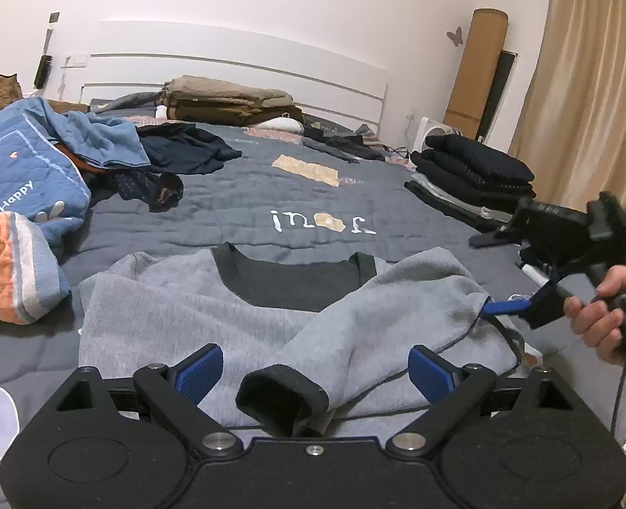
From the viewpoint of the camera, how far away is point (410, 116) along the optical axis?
2032 mm

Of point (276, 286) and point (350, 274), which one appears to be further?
point (350, 274)

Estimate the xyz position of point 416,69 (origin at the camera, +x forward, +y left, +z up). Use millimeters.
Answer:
(1863, -691, 1260)

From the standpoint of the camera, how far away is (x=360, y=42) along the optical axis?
5.444 feet

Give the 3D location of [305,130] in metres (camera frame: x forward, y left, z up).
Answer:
(1.506, 0.037, 0.602)

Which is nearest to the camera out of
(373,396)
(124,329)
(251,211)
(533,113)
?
(124,329)

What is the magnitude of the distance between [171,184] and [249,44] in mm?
1399

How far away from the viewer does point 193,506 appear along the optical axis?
0.039 metres

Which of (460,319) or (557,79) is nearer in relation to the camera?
(460,319)

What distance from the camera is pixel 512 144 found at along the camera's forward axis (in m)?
1.637

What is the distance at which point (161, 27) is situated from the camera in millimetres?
1228

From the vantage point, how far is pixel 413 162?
101.4cm

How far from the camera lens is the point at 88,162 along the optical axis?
0.424 m

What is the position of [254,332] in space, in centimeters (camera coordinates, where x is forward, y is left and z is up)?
(25.8, 4.8, -6.4)

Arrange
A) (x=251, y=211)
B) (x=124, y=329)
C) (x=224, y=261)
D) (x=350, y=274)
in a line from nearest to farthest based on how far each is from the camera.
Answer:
(x=124, y=329), (x=224, y=261), (x=350, y=274), (x=251, y=211)

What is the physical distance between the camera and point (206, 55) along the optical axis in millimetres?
1389

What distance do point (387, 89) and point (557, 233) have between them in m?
1.962

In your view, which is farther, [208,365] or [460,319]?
[460,319]

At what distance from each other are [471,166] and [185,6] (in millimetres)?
1594

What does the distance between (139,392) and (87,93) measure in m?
1.851

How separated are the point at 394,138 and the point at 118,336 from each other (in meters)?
2.182

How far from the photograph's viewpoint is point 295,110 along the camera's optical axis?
156.4 cm

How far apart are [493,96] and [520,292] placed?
185.2cm
